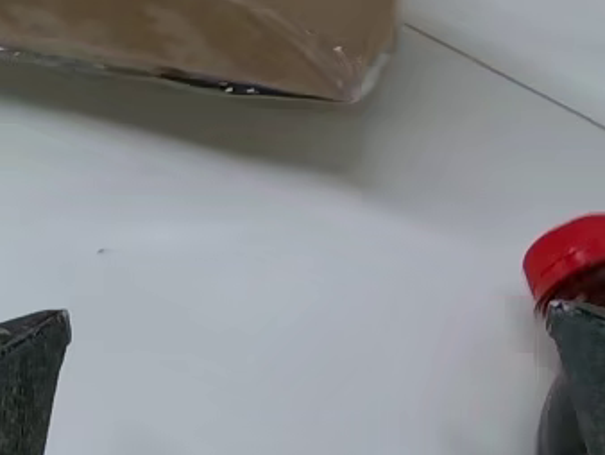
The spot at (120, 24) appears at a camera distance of 20.7 centimetres.
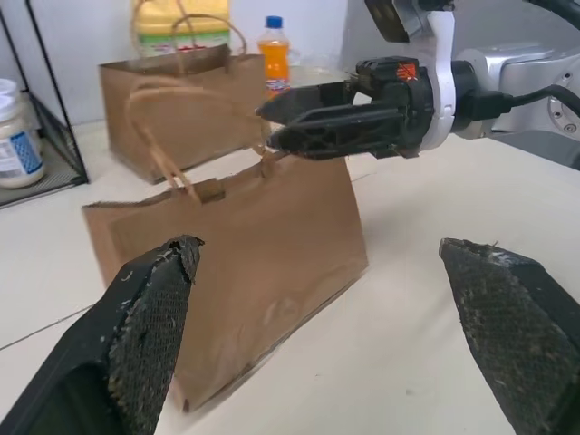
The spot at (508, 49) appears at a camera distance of 24.2 centimetres.
